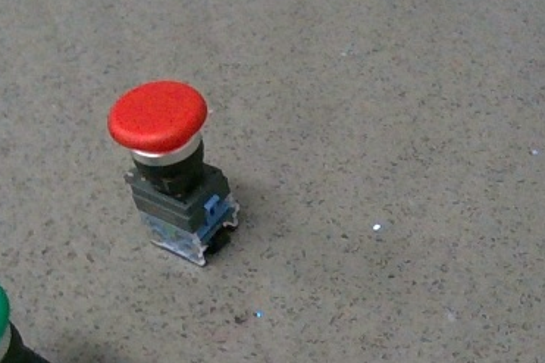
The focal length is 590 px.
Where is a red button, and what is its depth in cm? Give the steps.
Location: (156, 116)
Edges: (109, 117), (206, 117)
Size in the image = 206 - 109 = 97 px
Real size ≈ 3.7 cm
Depth = focal length × real size / size in the image = 590 × 3.7 / 97 = 22.5 cm
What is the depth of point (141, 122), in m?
0.219
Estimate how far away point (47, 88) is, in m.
0.366
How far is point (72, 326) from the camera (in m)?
0.255
